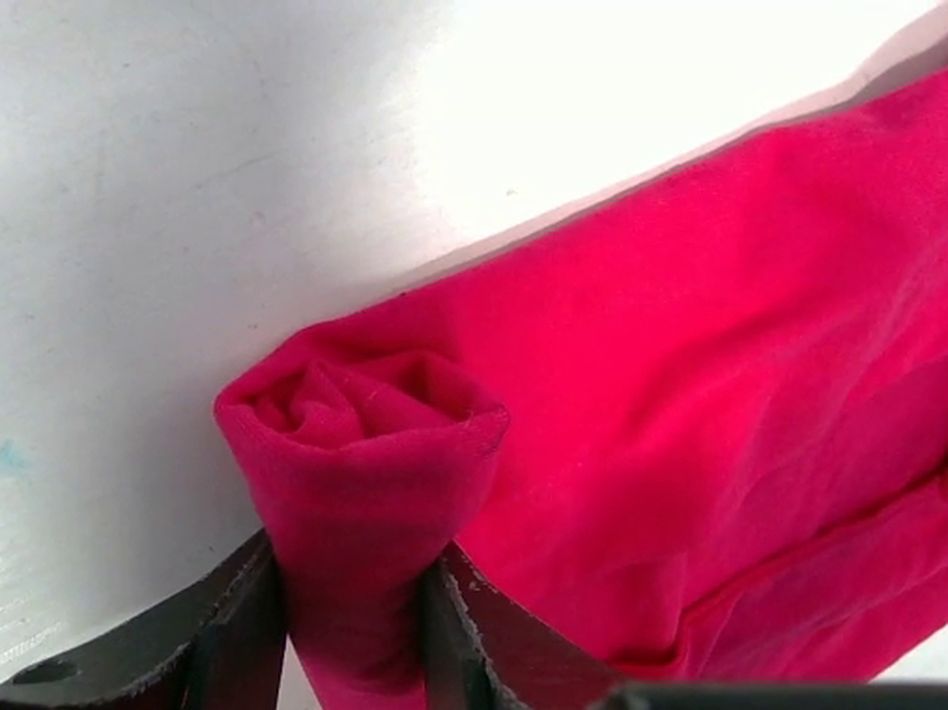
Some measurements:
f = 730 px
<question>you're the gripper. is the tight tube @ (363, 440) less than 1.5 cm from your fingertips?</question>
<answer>no</answer>
